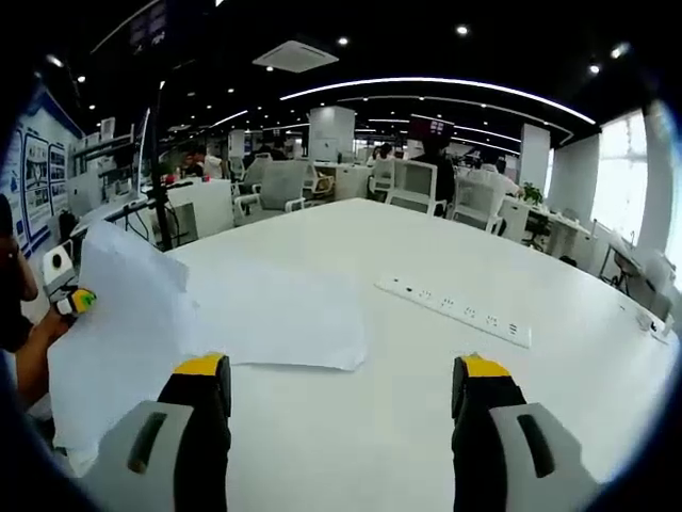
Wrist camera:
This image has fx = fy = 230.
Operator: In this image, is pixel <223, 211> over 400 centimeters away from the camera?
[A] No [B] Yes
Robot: A
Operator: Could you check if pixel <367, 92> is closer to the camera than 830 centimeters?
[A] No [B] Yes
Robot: B
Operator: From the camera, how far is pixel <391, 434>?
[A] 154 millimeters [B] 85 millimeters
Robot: A
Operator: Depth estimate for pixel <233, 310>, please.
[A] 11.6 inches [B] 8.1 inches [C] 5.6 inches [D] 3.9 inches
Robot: A
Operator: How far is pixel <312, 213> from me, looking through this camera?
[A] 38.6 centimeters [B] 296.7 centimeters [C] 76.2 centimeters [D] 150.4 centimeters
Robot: C
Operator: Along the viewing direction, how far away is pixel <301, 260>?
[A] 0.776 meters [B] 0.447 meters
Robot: B
